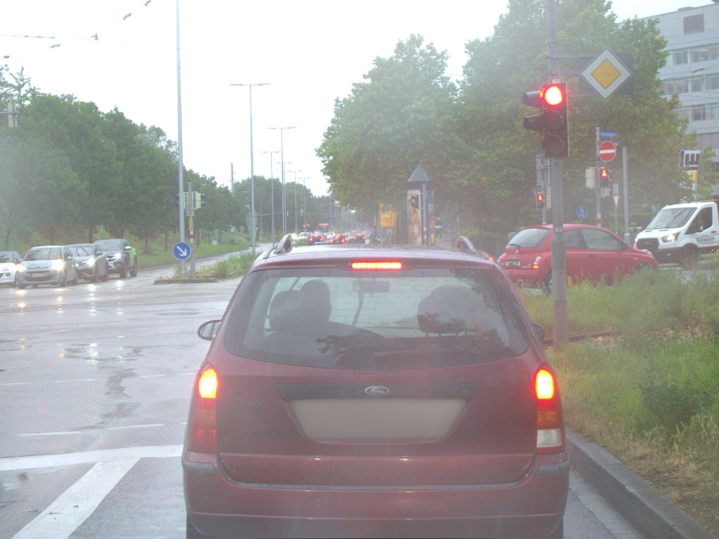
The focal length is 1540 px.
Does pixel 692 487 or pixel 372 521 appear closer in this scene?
pixel 372 521

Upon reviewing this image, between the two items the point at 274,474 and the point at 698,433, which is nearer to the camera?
the point at 274,474

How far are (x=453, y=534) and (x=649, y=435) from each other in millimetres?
4294

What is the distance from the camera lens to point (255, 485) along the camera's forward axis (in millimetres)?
6099

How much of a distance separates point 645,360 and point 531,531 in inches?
301

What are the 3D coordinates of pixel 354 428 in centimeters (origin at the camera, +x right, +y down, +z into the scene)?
(-2, 63, 610)

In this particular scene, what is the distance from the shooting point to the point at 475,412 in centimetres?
610

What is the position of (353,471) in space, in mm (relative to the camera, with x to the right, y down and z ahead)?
(-22, 791, 6079)

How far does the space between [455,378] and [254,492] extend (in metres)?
0.91

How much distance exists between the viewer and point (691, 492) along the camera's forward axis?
8.44 m

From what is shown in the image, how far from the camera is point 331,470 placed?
239 inches

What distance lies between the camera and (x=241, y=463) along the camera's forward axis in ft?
19.9

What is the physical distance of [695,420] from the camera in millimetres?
9560

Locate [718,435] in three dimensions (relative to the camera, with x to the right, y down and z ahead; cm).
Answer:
(217, 100, 930)

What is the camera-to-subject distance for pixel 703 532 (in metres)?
7.05

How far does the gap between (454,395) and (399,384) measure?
23 centimetres

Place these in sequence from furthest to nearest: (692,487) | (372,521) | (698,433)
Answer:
(698,433), (692,487), (372,521)

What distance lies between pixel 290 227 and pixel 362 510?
45.3 inches

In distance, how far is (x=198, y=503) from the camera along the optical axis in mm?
6105

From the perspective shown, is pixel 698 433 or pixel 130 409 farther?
pixel 698 433

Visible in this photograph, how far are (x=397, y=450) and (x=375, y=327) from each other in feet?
1.60

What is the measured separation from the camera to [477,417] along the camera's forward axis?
606cm

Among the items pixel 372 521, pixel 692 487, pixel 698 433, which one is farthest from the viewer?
pixel 698 433
